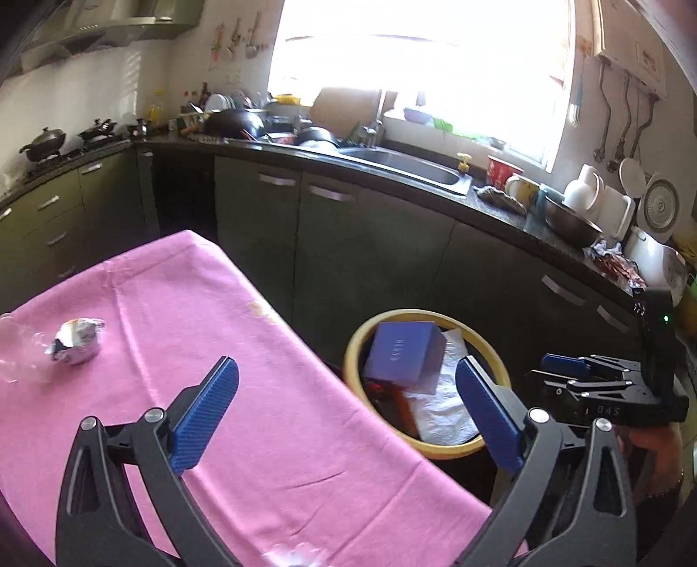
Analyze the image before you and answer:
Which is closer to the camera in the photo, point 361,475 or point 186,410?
point 186,410

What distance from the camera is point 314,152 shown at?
676 mm

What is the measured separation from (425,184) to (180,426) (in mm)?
618

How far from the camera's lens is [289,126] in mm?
1074

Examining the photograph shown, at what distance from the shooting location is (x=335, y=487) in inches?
5.98

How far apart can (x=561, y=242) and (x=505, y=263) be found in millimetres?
173

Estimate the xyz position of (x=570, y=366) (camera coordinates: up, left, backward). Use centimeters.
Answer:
(-8.7, -24.1, -20.3)

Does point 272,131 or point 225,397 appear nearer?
point 225,397

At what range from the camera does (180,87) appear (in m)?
1.237

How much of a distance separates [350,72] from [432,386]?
1.340 m

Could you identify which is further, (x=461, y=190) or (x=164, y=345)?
(x=461, y=190)

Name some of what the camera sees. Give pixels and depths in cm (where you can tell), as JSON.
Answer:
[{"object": "yellow-rimmed bin", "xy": [362, 340], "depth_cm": 33.9}, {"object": "crumpled wrapper", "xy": [76, 343]}, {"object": "sink", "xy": [410, 168]}, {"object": "pink tablecloth", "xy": [262, 436], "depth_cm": 17.5}, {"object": "purple box", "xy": [405, 353], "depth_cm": 31.4}]

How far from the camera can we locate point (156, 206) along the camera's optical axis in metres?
1.148

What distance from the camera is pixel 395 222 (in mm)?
597

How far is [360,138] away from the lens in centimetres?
91.1

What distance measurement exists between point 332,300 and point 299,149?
46.2 cm

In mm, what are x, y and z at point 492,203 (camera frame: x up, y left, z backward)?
(206, -366, -576)

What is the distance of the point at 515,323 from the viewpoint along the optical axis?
0.553 meters
